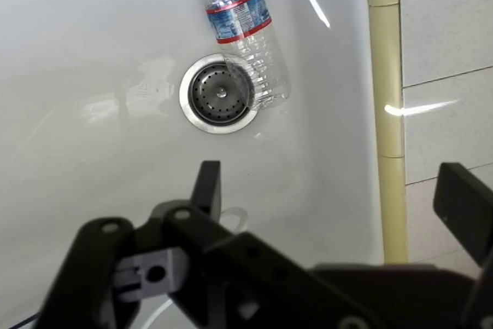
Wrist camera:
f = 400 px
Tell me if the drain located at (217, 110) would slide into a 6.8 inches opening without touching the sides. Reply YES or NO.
YES

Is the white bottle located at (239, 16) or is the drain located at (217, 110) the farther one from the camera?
the drain

